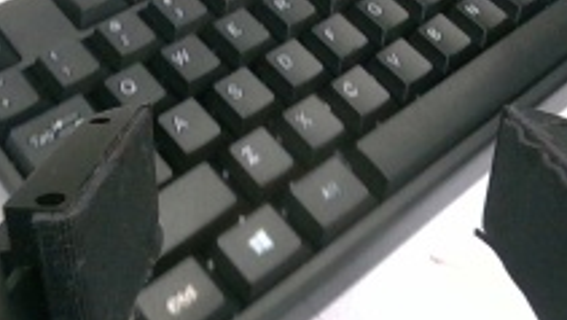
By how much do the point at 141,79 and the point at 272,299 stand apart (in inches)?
2.86

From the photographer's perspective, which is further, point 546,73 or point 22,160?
point 546,73

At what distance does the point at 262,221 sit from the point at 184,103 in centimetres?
4.1

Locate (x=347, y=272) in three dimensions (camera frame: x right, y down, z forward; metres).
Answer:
(0.018, 0.031, 0.161)

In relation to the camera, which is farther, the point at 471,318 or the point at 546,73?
the point at 546,73

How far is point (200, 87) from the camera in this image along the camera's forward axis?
170mm

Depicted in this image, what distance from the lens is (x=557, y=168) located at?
8.7 centimetres

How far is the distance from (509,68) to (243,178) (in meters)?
0.09

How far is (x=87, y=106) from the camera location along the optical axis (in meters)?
0.16

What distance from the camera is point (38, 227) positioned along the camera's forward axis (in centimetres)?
7.4

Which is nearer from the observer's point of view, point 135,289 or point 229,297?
point 135,289

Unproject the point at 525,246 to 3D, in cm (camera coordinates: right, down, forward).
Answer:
(4.0, 1.4, 9.6)

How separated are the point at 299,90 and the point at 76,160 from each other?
92mm

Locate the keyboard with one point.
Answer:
(321, 41)

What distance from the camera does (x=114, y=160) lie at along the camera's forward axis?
91 millimetres

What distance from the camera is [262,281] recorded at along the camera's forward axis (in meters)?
0.14

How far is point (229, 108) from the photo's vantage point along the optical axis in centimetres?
16.4

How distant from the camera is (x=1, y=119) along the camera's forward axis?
0.508ft
